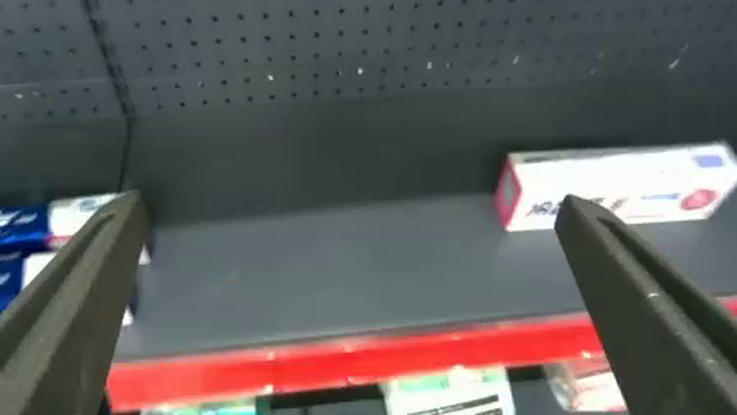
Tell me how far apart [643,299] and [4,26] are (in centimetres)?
56.9

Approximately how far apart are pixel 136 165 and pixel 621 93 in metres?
0.525

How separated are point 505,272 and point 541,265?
31mm

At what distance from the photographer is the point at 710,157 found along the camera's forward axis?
0.462 metres

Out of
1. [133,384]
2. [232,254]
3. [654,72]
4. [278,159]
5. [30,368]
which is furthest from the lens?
[654,72]

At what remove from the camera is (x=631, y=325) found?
10.1 cm

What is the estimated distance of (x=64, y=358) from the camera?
7.9cm

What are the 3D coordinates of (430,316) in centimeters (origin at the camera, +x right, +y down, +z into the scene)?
(4.7, 8.5, 41.9)

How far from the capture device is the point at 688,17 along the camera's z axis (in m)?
0.620

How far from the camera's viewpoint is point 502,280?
44.6cm

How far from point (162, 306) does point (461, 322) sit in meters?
0.235

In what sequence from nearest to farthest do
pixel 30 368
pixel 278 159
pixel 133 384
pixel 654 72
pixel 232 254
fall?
pixel 30 368, pixel 133 384, pixel 232 254, pixel 278 159, pixel 654 72

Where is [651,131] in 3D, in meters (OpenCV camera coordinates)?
(0.287, -0.076, 0.583)

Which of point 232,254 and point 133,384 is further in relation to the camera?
point 232,254

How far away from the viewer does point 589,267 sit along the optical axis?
0.117 meters

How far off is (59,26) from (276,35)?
204 millimetres

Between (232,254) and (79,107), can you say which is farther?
(79,107)

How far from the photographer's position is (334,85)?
590 millimetres

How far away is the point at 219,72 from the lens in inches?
21.64

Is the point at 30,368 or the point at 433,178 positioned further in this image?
the point at 433,178

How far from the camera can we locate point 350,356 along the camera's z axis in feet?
1.338

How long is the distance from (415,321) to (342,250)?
3.51 inches

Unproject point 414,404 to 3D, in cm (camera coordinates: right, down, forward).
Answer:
(6.2, 27.3, 73.5)
